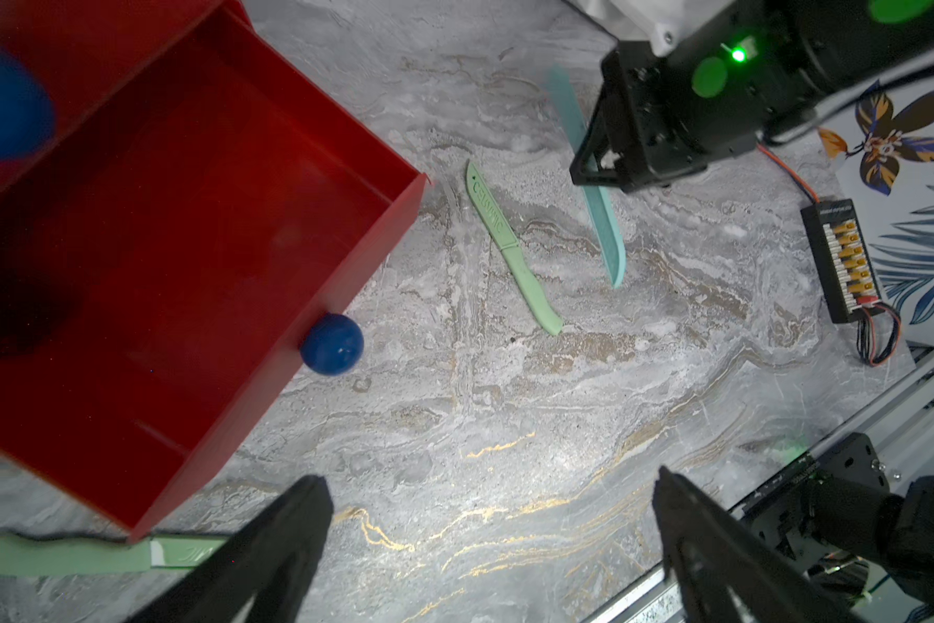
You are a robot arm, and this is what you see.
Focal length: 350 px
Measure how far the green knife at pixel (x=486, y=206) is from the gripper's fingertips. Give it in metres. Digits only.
0.268

